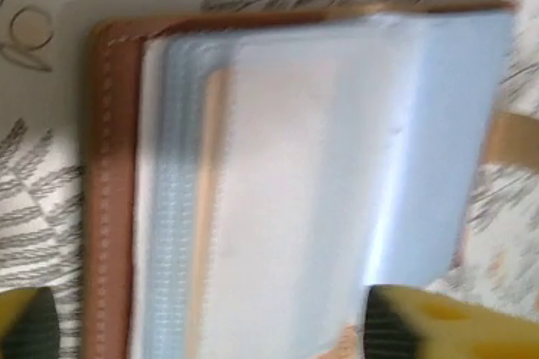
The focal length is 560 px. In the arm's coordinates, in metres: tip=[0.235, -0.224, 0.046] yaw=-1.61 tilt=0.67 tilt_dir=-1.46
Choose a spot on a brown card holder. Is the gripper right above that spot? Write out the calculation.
Brown card holder: at (116, 43)
Where the gripper would land: (137, 249)
Offset right in the picture ≈ -0.001 m
Offset up in the picture ≈ 0.041 m
Picture right, in the arm's axes = (cos(yaw), sin(yaw)) = (cos(-1.61), sin(-1.61)) = (-0.039, -0.999)
Picture up, in the arm's axes = (-sin(yaw), cos(yaw)) = (0.999, -0.039)
Move = offset right * picture right + offset up * picture up = -0.001 * (-0.039, -0.999) + 0.041 * (0.999, -0.039) = (0.041, -0.001) m
Goal = tip + move = (0.235, -0.224) + (0.041, -0.001) = (0.276, -0.225) m
Length of the move = sqrt(0.041^2 + (-0.001)^2) = 0.041 m
Lined up (within 0.02 m)? 0.041 >= 0.02, so no
